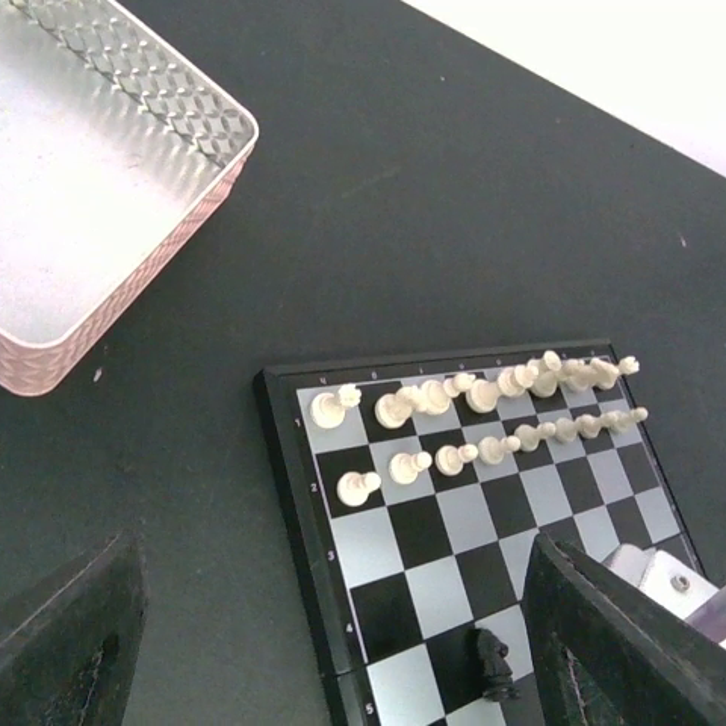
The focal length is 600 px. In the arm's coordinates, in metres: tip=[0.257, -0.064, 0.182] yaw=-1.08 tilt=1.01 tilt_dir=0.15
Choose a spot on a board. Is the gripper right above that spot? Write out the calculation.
Board: at (403, 570)
Where the gripper would land: (128, 628)
Gap right in the image ≈ 0.119 m
Gap up in the image ≈ 0.030 m
Image right, in the arm's axes = (cos(yaw), sin(yaw)) = (cos(-1.08), sin(-1.08)) = (0.471, -0.882)
Image up, in the arm's axes = (-sin(yaw), cos(yaw)) = (0.882, 0.471)
Move = gap right × image right + gap up × image up = 0.119 × (0.471, -0.882) + 0.030 × (0.882, 0.471) = (0.083, -0.091) m
Goal = tip + move = (0.257, -0.064) + (0.083, -0.091) = (0.340, -0.155) m
Length of the move = √(0.083² + (-0.091)²) = 0.123 m
Lined up (within 0.02 m)? 0.123 ≥ 0.02, so no
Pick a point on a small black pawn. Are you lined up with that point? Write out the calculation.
Small black pawn: at (498, 673)
Where the gripper would land: (128, 628)
Gap right in the image ≈ 0.163 m
Gap up in the image ≈ -0.013 m
Image right, in the arm's axes = (cos(yaw), sin(yaw)) = (cos(-1.08), sin(-1.08)) = (0.471, -0.882)
Image up, in the arm's axes = (-sin(yaw), cos(yaw)) = (0.882, 0.471)
Move = gap right × image right + gap up × image up = 0.163 × (0.471, -0.882) + (-0.013) × (0.882, 0.471) = (0.065, -0.150) m
Goal = tip + move = (0.257, -0.064) + (0.065, -0.150) = (0.322, -0.214) m
Length of the move = √(0.065² + (-0.150)²) = 0.163 m
Lined up (within 0.02 m)? 0.163 ≥ 0.02, so no
